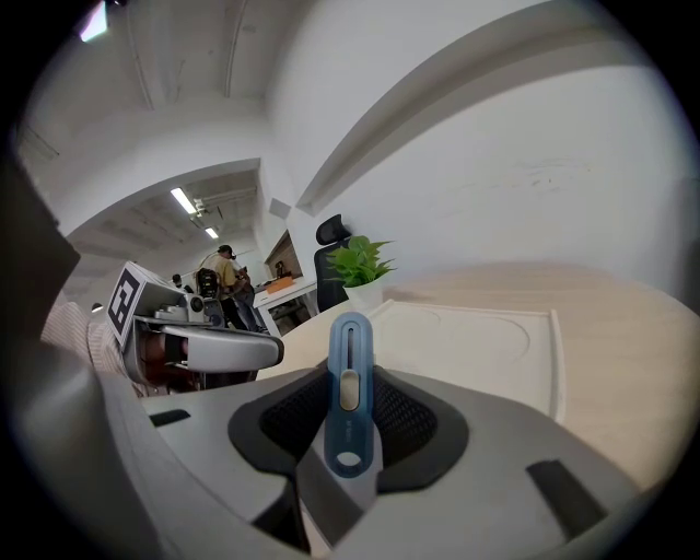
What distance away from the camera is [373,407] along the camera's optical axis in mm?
92

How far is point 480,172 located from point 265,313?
1531 mm

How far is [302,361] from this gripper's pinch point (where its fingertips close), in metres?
0.289

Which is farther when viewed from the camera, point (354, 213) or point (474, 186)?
point (354, 213)

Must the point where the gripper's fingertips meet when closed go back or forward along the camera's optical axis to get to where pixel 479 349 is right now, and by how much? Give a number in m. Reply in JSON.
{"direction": "forward", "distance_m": 0.024}

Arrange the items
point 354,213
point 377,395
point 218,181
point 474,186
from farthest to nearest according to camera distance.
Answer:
point 218,181 > point 354,213 > point 474,186 > point 377,395

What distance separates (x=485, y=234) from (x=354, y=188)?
0.777 m

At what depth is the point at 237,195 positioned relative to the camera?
2.896m

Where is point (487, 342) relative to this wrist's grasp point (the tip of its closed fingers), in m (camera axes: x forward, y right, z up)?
(0.025, 0.145, -0.009)

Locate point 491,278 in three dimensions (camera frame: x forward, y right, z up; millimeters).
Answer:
(415, 437, 9)

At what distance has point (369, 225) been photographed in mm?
989

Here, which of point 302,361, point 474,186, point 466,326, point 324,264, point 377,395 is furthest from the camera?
point 324,264

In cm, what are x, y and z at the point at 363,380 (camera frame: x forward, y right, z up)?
(9.6, 0.9, -6.4)

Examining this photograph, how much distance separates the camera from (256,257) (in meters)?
5.412

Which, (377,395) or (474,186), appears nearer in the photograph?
(377,395)

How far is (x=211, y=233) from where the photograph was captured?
4222 mm

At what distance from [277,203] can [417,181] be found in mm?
1360

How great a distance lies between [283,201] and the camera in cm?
141.9

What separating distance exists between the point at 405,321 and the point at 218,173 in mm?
2114

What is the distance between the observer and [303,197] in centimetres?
130.9

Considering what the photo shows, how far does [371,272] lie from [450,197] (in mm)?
486

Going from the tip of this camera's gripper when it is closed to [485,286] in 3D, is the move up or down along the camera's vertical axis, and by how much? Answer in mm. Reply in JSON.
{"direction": "up", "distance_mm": 40}

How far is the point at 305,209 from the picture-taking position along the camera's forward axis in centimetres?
152.4

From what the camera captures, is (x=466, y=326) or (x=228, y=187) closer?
(x=466, y=326)

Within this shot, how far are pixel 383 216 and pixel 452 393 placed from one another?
0.920 metres

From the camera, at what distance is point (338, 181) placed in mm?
1050

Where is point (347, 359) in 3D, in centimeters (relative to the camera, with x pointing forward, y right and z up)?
(10.1, -0.2, -5.1)
